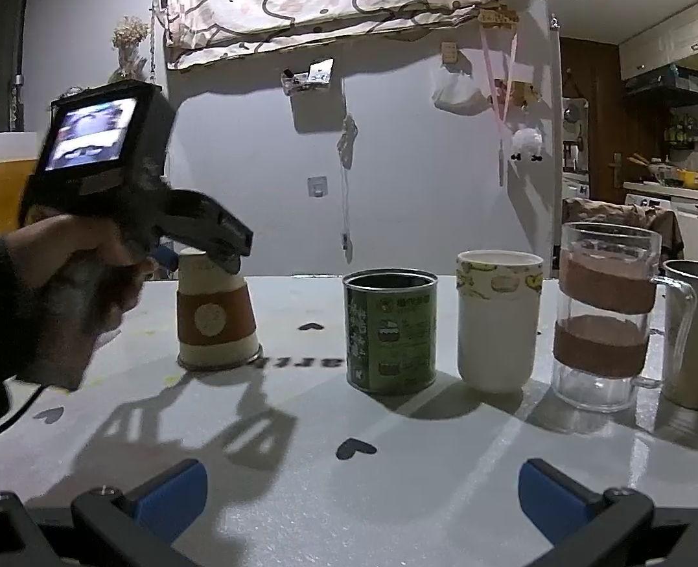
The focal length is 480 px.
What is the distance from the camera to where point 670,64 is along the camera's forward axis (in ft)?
7.054

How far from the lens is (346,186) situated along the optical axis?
1.316 m

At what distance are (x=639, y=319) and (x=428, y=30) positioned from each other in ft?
3.705

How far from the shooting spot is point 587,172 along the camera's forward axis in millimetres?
3073

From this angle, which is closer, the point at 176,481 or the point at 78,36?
the point at 176,481

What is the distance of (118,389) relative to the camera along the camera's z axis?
37.5 cm

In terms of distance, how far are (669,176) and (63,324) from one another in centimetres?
309.7

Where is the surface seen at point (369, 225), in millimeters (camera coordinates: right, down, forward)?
(54, -161, 1327)

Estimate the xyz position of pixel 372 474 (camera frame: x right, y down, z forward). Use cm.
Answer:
(1.3, 10.6, 25.5)

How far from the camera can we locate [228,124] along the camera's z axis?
132.2 cm

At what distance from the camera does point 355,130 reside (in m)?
1.275

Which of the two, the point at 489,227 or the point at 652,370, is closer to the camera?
the point at 652,370

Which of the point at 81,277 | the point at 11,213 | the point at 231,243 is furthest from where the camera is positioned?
the point at 11,213

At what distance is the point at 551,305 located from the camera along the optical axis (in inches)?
22.06

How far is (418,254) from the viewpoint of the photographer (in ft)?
4.325

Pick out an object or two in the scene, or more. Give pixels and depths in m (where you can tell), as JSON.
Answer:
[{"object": "green tin can", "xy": [391, 332], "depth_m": 0.342}, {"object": "white cup", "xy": [500, 322], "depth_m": 0.321}, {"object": "glass mug", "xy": [610, 315]}]

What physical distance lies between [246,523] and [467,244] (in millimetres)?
1161

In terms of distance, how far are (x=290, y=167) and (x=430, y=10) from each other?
0.586 m
